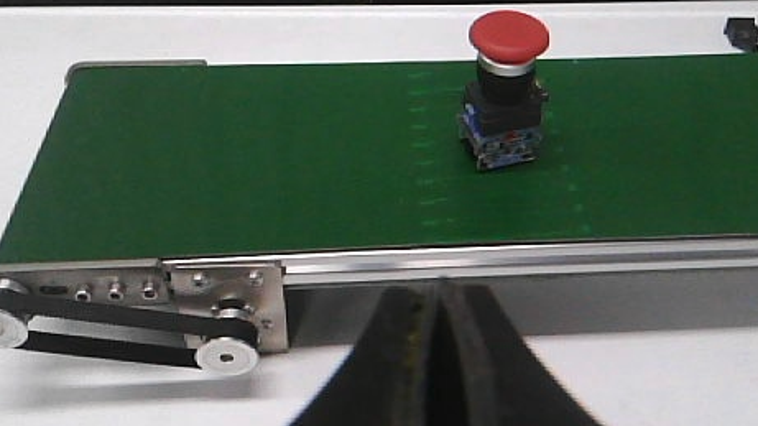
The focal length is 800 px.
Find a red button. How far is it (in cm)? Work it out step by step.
Position in the image: (512, 38)
Opposite edges: (469, 37), (548, 37)
Size in pixels = 548 - 469 = 79 px
Physical size ~ 3.7 cm
Distance from the camera = focal length * physical size / size in pixels = 800 * 3.7 / 79 = 37.5 cm
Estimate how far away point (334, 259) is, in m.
0.370
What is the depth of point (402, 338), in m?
0.100
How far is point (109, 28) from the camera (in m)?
0.622
